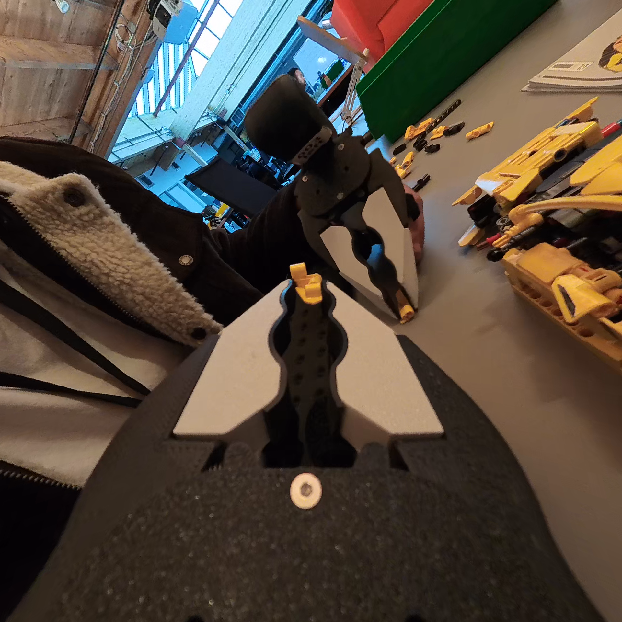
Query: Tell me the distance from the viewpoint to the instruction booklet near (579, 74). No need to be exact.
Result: 9 inches
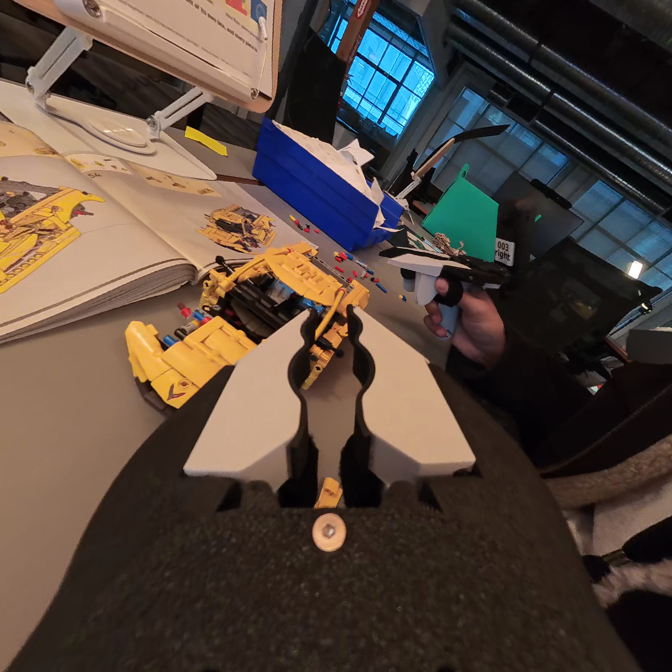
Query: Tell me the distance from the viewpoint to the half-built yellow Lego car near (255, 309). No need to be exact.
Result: 9 inches
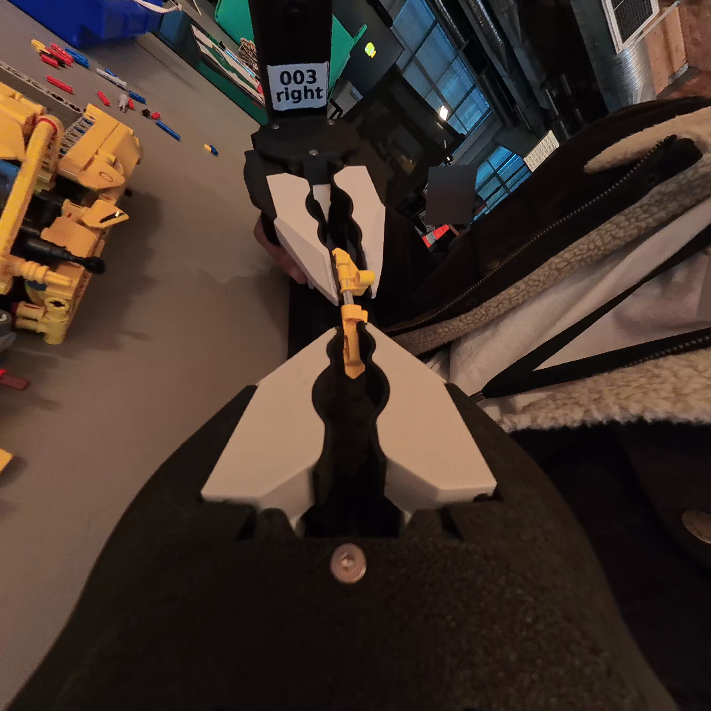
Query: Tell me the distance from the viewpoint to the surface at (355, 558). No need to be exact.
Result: 2 inches
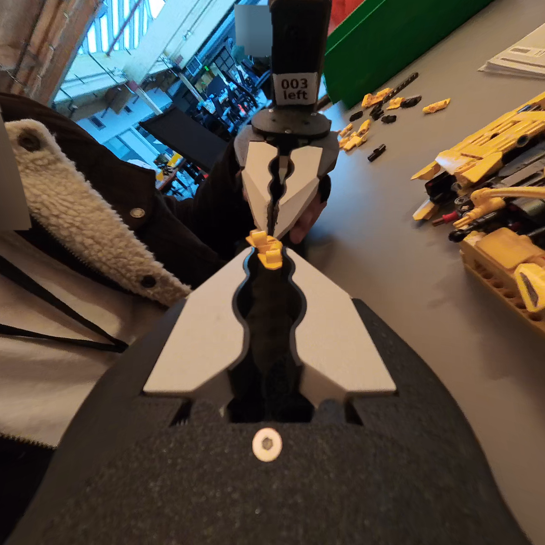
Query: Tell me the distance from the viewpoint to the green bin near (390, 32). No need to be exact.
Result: 16 inches
